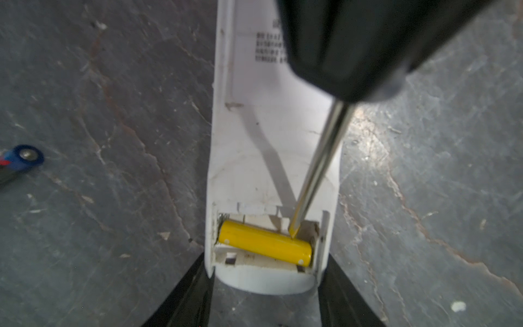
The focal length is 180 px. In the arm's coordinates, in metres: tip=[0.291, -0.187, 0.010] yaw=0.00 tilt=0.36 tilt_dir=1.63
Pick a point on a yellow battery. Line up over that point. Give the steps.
Yellow battery: pixel (251, 239)
Spot straight below the gripper: (263, 264)
Error right in the picture ≈ -0.005 m
Error up in the picture ≈ 0.017 m
Picture right, in the arm's axes = (cos(yaw), sin(yaw)) = (cos(0.00), sin(0.00)) = (1.000, 0.000)
Picture up, in the arm's axes = (-sin(yaw), cos(yaw)) = (0.000, 1.000)
Move = error right × picture right + error up × picture up = -0.005 × (1.000, 0.000) + 0.017 × (0.000, 1.000) = (-0.005, 0.017) m
New position = tip + move = (0.291, -0.187) + (-0.005, 0.017) = (0.286, -0.170) m
Length of the move = √((-0.005)² + 0.017²) = 0.018 m
Lined up already (within 0.02 m)? 0.018 < 0.02, so yes
